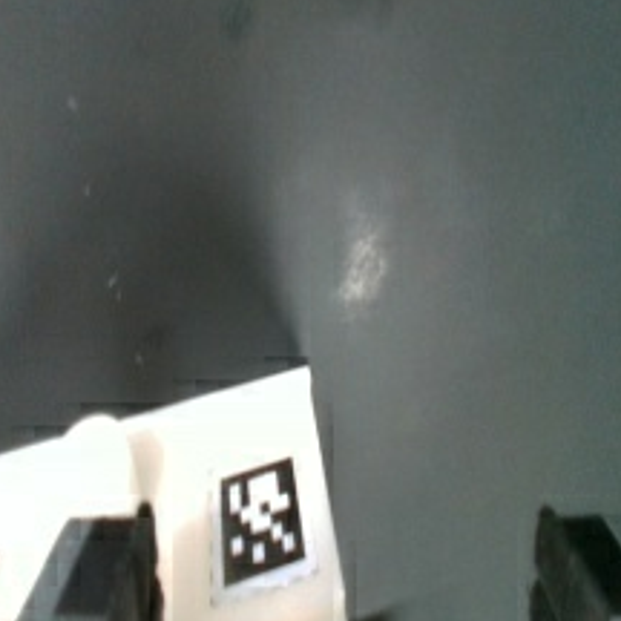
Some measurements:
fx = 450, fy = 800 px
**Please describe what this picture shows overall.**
A pale, flat-topped object with a black-and-white square marker sits at the lower left, with a rounded white shape on it. The rest of the view is mostly a plain dark grey surface with a shiny patch near the middle. Dark gripper fingers show at the two bottom corners.

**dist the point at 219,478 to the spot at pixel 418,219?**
roughly 0.071 m

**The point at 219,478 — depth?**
roughly 0.127 m

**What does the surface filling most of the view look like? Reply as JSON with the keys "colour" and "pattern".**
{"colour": "dark grey", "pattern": "mostly plain, with a few light marks"}

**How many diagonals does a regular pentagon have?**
A regular pentagon has five diagonals.

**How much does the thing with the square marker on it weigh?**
I can't tell its weight from a photo.

